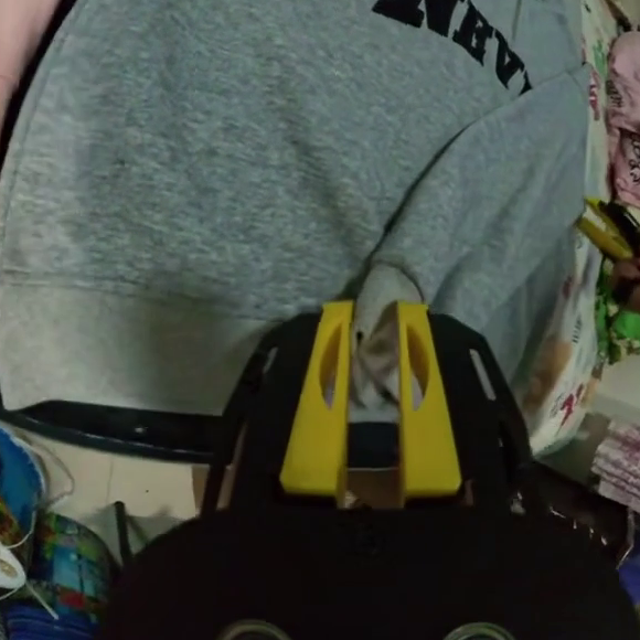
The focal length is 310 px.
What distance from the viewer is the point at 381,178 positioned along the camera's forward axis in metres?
0.230

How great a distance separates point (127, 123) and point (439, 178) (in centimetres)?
24.3

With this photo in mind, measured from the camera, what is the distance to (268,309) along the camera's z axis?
216 mm

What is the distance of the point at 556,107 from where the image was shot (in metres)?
0.343

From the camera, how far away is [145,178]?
152mm

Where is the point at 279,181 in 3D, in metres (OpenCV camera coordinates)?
(-0.029, -0.092, 0.196)

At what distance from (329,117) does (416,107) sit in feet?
0.320

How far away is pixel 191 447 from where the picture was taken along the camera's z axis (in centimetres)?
21.4

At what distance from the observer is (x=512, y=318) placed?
0.392 meters

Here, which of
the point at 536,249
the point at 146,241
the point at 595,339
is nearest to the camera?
the point at 146,241

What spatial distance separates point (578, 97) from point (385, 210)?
2.088 ft

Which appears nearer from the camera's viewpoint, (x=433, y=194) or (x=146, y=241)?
(x=146, y=241)

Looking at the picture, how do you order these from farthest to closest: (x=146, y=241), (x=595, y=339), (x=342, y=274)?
(x=595, y=339)
(x=342, y=274)
(x=146, y=241)

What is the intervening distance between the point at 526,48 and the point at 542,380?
680 millimetres

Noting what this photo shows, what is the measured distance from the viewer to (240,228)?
0.193 m

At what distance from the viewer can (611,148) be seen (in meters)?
0.583

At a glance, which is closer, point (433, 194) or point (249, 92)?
point (249, 92)

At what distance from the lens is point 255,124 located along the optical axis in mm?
178

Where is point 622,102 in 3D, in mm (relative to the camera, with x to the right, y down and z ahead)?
(917, -683, 490)

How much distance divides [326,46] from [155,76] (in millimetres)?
127

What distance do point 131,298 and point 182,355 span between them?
0.050 m

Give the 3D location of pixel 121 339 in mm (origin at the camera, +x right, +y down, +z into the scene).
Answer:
(-125, 14, 177)

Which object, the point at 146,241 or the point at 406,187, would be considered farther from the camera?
the point at 406,187
